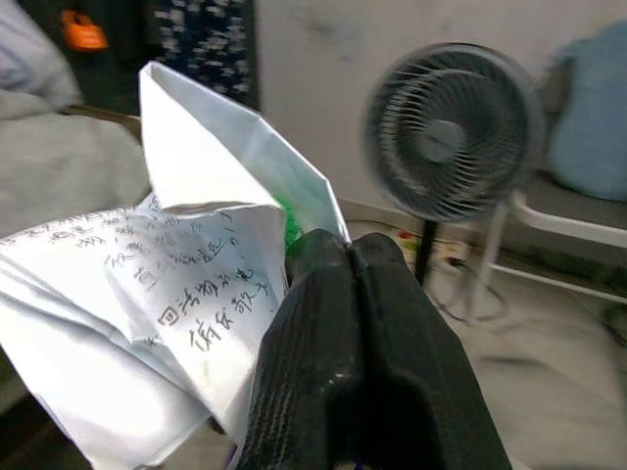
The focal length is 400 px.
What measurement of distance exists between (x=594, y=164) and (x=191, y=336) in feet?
4.015

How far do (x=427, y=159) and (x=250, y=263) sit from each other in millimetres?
552

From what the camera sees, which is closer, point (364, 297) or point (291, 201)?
point (364, 297)

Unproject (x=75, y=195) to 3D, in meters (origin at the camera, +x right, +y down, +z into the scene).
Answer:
(-0.245, -0.039, 0.407)

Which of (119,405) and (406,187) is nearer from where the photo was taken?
(119,405)

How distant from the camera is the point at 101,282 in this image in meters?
0.090

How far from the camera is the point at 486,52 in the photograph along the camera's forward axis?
534 millimetres

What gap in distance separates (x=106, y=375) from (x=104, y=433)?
0.011 m

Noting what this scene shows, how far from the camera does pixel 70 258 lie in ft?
0.303

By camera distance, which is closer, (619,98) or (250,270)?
(250,270)

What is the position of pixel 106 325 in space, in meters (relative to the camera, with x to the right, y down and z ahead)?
(-0.045, 0.020, 0.087)

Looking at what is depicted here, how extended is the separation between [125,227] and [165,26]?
40.93 inches

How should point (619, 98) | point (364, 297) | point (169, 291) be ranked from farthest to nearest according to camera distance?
point (619, 98)
point (169, 291)
point (364, 297)

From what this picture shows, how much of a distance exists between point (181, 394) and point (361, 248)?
49 millimetres

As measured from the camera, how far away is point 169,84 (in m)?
0.092

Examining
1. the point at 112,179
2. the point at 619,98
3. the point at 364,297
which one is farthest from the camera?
the point at 619,98

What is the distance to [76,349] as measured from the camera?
8.5cm

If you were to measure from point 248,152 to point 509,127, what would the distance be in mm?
537

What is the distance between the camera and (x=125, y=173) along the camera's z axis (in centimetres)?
45.4

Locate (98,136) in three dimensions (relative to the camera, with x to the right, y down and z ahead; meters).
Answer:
(-0.243, -0.109, 0.445)

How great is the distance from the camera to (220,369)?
81mm

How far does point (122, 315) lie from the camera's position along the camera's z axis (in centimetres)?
8.6

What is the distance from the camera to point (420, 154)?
0.609 meters
